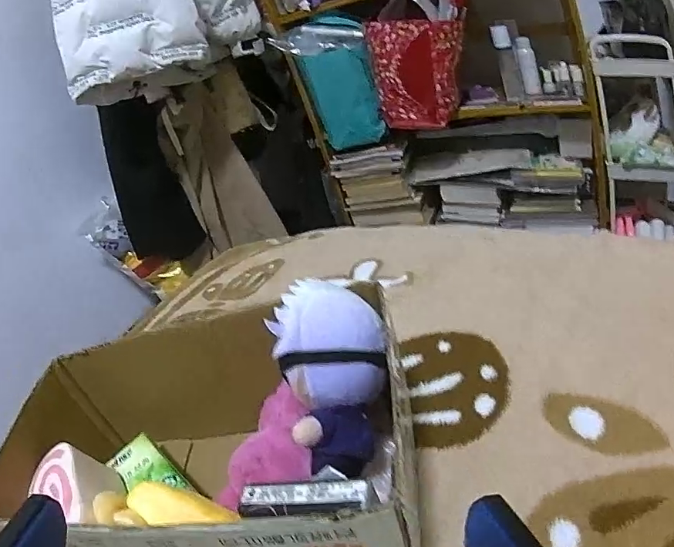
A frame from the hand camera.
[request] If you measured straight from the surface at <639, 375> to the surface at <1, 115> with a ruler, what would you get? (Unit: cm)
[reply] 139.9 cm
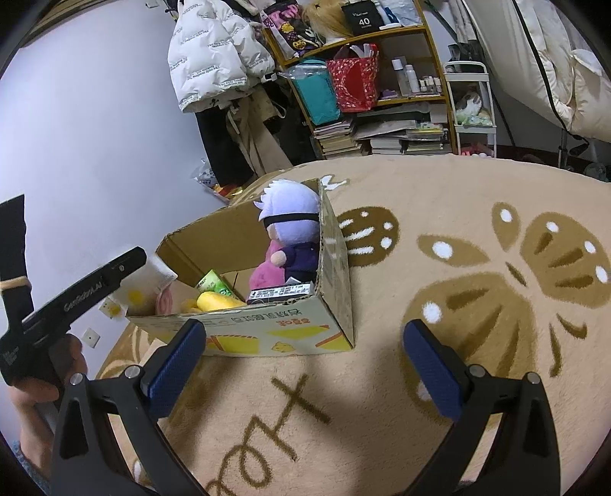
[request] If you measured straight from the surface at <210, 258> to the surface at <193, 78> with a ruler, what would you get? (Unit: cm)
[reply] 81.2 cm
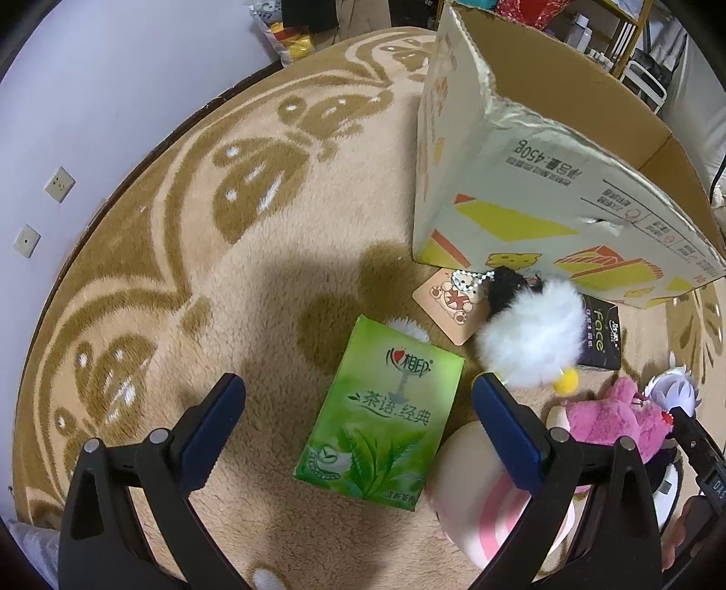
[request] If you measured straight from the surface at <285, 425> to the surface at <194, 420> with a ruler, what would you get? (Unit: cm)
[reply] 6.1 cm
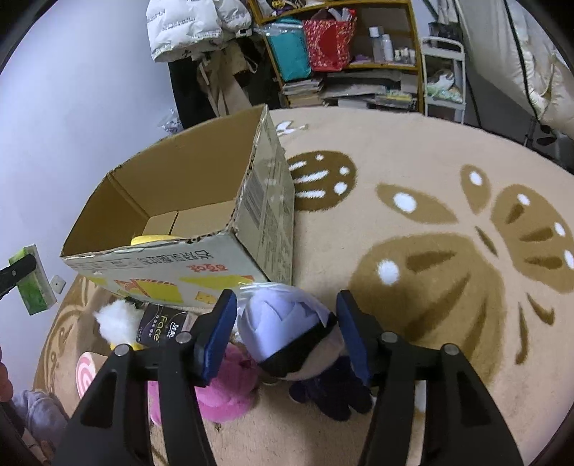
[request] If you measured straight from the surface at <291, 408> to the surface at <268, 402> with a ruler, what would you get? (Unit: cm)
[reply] 1.9 cm
